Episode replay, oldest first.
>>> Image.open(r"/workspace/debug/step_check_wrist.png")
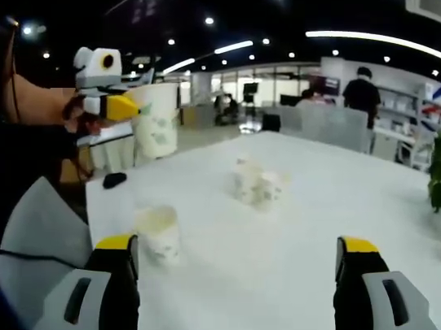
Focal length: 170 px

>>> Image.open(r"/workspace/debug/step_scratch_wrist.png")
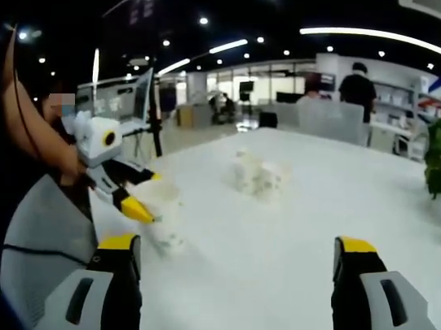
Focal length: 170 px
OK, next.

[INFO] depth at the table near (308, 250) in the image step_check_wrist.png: 259 mm
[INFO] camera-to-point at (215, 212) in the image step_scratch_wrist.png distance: 372 mm
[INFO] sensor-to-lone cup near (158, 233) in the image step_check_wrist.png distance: 210 mm
